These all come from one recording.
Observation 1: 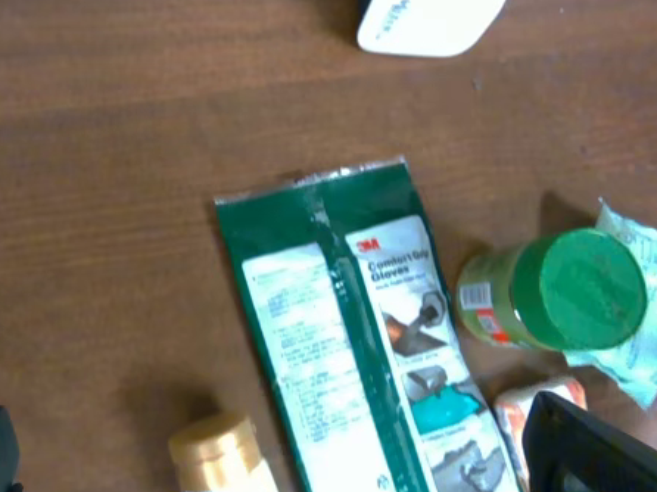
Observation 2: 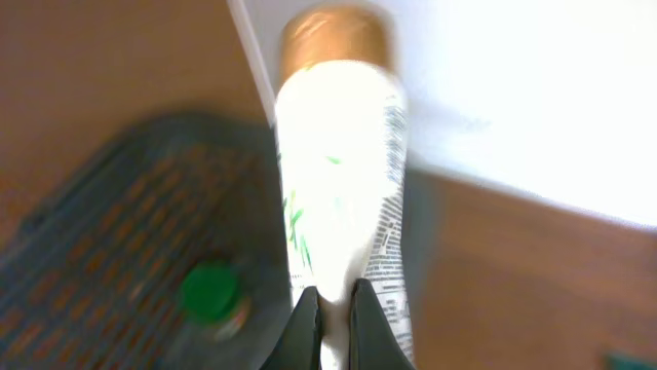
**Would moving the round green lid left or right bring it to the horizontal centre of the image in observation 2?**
right

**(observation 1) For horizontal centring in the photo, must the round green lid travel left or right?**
left

